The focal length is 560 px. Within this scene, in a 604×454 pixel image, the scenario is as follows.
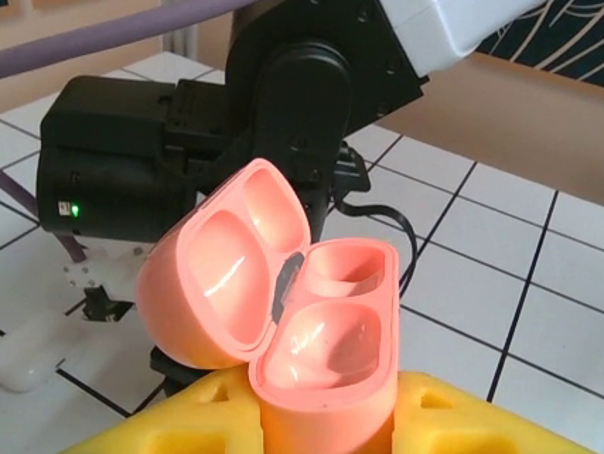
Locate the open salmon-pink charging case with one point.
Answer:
[314,383]

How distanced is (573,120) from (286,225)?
0.663 m

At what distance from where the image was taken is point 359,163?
260mm

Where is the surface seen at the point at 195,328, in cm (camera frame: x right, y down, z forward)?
(-1.4, 1.3, 7.5)

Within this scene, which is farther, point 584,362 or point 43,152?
point 584,362

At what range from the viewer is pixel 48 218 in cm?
23.6

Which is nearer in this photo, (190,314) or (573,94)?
(190,314)

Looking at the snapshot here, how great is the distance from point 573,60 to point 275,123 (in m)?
0.574

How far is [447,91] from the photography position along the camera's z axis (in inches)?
28.71

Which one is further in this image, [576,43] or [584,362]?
[576,43]

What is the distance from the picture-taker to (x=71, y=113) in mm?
219

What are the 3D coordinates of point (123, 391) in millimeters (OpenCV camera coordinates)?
(-119, 109, 381)

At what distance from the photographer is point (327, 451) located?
75 millimetres

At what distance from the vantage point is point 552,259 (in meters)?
0.547

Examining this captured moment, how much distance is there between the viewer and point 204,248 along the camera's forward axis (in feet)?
0.287

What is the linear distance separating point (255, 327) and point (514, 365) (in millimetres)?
398

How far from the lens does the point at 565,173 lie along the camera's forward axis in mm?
706

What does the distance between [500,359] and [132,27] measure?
38.2 centimetres
